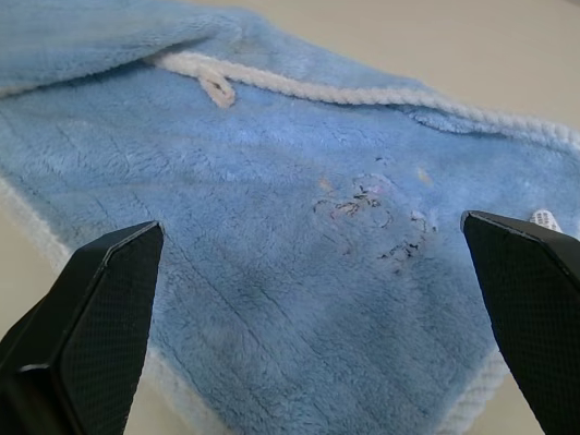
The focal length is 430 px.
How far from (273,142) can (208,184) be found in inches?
1.68

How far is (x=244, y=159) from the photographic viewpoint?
19.5 cm

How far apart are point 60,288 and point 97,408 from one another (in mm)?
19

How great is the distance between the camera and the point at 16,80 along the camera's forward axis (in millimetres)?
197

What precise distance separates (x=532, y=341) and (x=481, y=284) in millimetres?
22

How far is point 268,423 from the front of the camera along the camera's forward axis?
126mm

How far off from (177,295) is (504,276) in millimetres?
102

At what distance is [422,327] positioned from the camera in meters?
0.156

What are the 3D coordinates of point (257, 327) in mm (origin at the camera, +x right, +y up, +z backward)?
(-11, -37, -145)

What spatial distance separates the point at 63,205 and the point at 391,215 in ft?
0.439

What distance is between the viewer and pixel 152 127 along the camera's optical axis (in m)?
0.196

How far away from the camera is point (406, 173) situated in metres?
0.200

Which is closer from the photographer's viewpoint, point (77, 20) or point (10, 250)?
point (10, 250)

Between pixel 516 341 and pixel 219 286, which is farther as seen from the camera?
pixel 219 286

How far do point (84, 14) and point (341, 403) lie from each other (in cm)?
23.9

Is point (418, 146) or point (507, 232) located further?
point (418, 146)

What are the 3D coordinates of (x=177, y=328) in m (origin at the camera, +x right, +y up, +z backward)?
(-0.037, -0.037, -0.141)

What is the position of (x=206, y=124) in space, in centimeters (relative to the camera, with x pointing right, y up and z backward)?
(-4.0, 4.5, -20.4)

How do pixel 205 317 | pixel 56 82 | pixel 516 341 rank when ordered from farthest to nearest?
1. pixel 56 82
2. pixel 205 317
3. pixel 516 341

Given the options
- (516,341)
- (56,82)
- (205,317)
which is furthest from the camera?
(56,82)

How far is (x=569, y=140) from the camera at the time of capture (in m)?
0.207

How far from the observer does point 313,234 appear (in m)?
0.174

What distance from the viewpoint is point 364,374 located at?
0.463 feet
